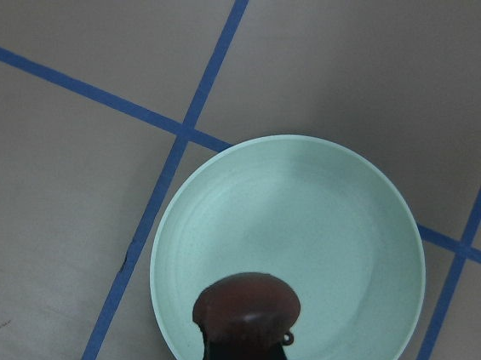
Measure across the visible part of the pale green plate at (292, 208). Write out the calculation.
Real size ≈ 19.6 cm
Edge pixels: (156, 235), (424, 279)
Apparent size = √((424 - 156)² + (279 - 235)²) = 272 px
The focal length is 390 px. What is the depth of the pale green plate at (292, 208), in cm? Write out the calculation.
Depth = focal length · real size / apparent size = 390 · 19.6 / 272 = 28.1 cm
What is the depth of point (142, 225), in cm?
29.9
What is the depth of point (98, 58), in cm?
30.1
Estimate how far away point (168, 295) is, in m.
0.29
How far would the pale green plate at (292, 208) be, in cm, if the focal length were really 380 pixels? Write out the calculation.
Depth = focal length · real size / apparent size = 380 · 19.6 / 272 = 27.4 cm
